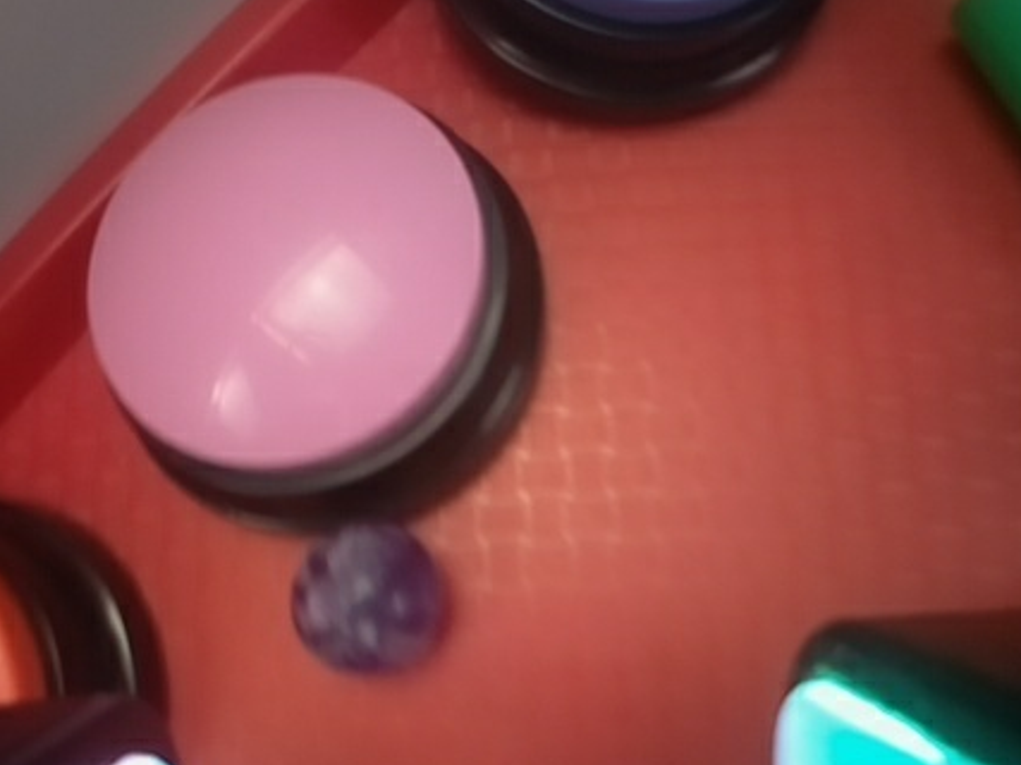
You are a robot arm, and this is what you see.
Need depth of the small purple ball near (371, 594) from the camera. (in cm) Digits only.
12.8
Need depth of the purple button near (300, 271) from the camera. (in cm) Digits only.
12.8
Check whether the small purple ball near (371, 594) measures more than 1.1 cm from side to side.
Yes
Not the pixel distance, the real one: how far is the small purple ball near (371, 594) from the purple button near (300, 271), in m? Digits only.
0.054
